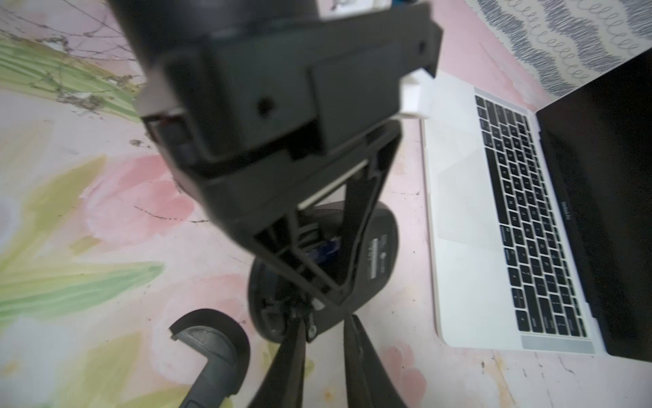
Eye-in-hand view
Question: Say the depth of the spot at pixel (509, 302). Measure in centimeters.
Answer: 22.6

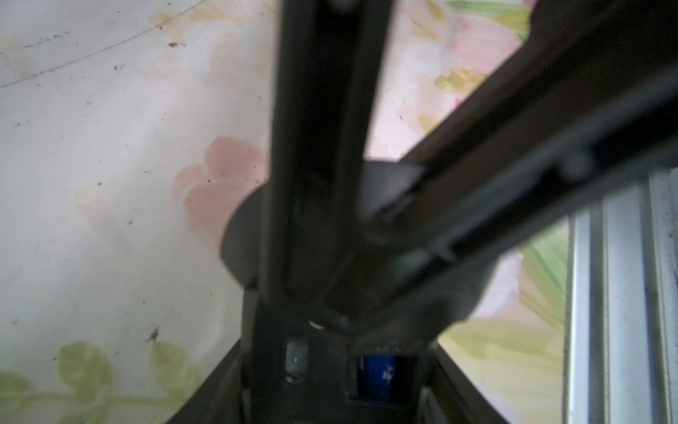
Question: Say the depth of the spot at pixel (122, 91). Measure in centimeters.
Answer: 12.5

